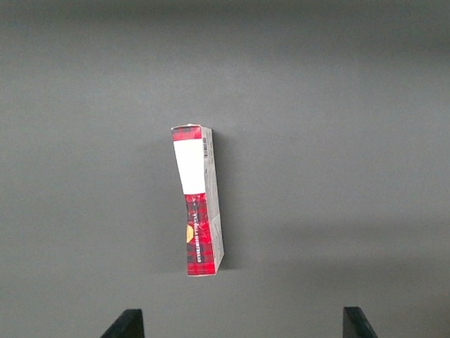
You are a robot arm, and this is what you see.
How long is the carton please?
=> 0.211 metres.
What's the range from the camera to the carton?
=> 0.467 metres.
